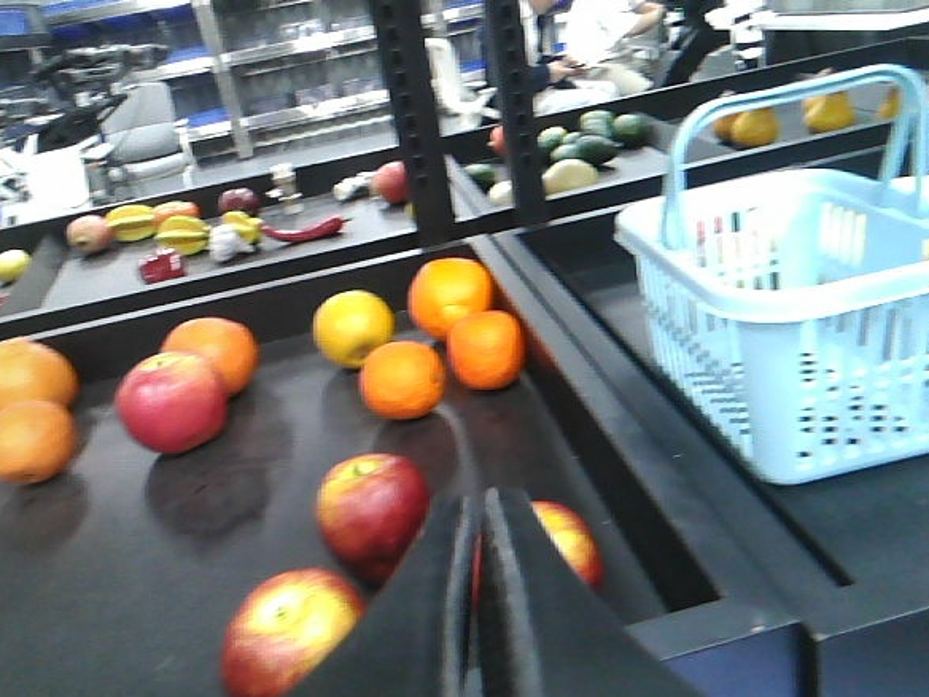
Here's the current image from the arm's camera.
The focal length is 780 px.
- lateral delta fingertips to the darker red apple near (373, 497)
A rough figure will do.
- Left 59 millimetres.
- What forward distance along the tool axis separates the fingertips from the darker red apple near (373, 497)? A rough figure will do.
- 328 millimetres.
